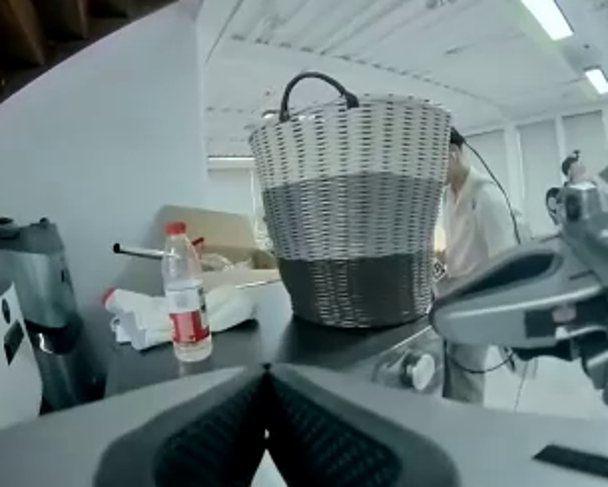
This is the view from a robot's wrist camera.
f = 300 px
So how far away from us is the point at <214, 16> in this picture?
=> 155.6 cm
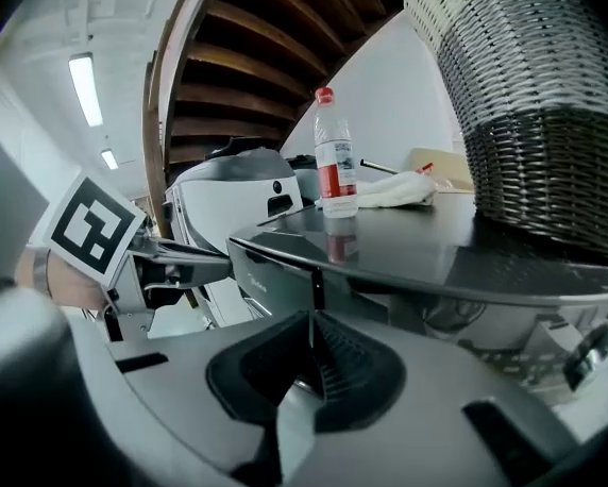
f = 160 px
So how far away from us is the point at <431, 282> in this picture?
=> 9.4 cm
